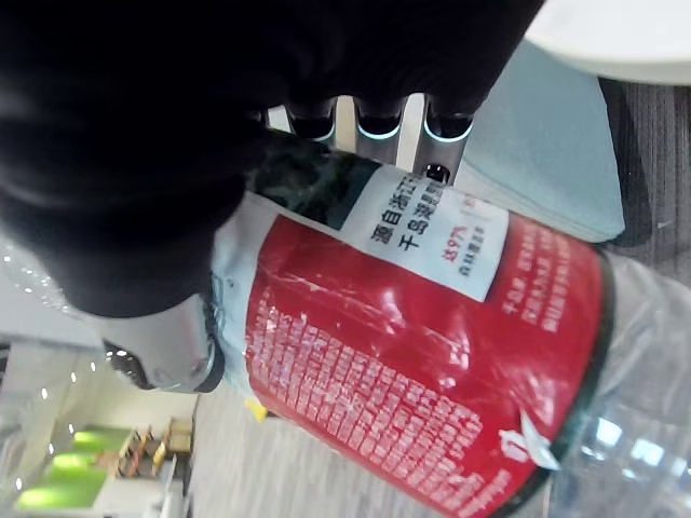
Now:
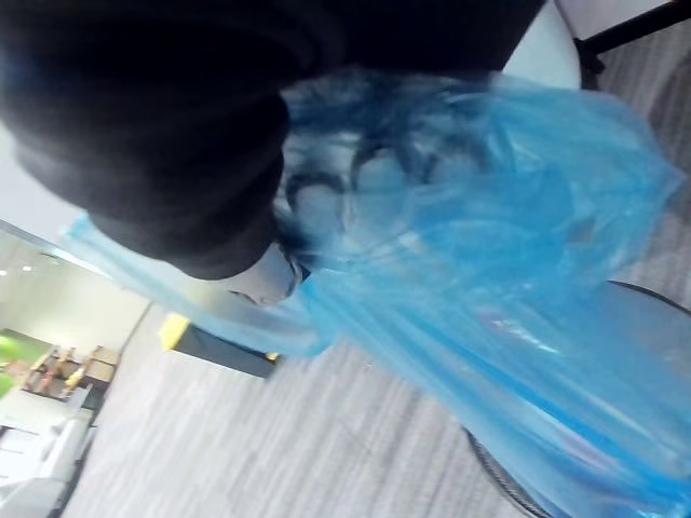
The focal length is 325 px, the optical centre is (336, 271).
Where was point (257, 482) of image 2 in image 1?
out of view
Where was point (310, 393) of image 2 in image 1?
hidden
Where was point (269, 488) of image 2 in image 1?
out of view
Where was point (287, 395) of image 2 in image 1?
hidden
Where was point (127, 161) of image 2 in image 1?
on the gripper
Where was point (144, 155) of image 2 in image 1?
on the gripper
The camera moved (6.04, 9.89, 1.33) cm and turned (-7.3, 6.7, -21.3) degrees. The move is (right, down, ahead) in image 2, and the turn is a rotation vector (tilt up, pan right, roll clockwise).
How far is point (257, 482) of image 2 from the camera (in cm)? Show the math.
In image 1: out of view, so can't triangulate
Depth by eye: about 107.0 cm
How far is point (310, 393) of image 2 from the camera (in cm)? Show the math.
In image 1: hidden, so can't triangulate
Depth by eye: about 110.3 cm
